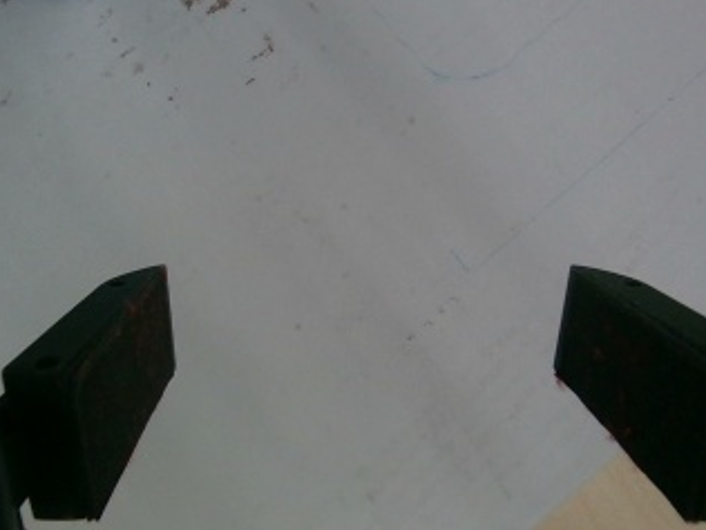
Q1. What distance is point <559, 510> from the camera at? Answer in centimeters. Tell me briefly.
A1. Relative to the camera, point <559, 510> sits at a depth of 28.3 centimeters.

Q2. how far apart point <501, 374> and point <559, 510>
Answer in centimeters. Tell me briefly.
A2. The distance separating point <501, 374> and point <559, 510> is roughly 8.4 centimeters.

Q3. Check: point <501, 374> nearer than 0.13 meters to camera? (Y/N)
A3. N.

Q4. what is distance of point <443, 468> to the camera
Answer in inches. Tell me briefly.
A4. In this image, the depth of point <443, 468> is roughly 10.9 inches.

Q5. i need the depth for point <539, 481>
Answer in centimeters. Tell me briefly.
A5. Point <539, 481> lies at roughly 28.1 centimeters from the camera.

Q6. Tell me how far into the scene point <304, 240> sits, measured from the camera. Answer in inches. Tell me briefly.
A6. The depth of point <304, 240> is 10.8 inches.

